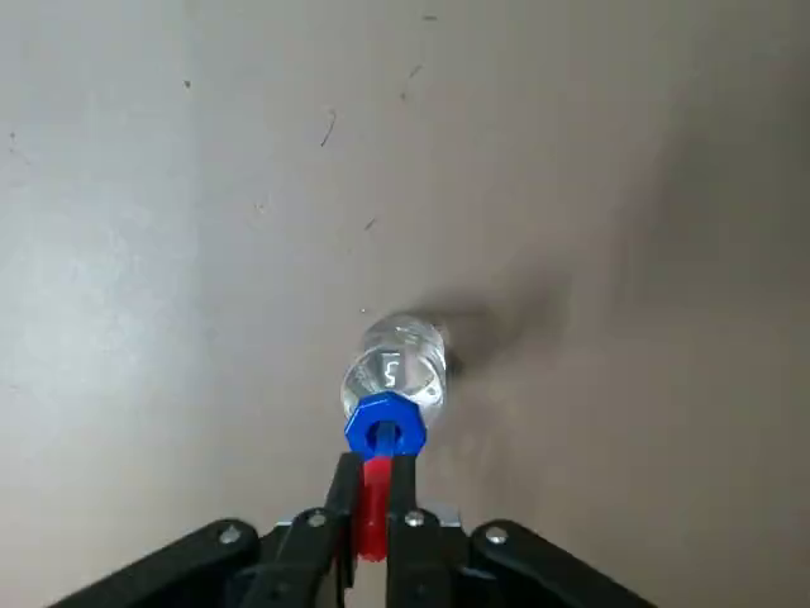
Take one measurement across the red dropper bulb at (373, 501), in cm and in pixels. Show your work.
Real size ~ 3.0 cm
Endpoints: (370, 560), (376, 458)
Size in pixels = sqrt((376 - 370)**2 + (560 - 458)**2) = 102 px
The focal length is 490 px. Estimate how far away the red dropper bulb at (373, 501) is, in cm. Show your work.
Depth = focal length * real size / size in pixels = 490 * 3.0 / 102 = 14.4 cm
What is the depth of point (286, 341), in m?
0.321
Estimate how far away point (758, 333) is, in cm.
30.5
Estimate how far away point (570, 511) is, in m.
0.345
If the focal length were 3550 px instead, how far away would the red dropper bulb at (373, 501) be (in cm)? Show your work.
Depth = focal length * real size / size in pixels = 3550 * 3.0 / 102 = 104.4 cm
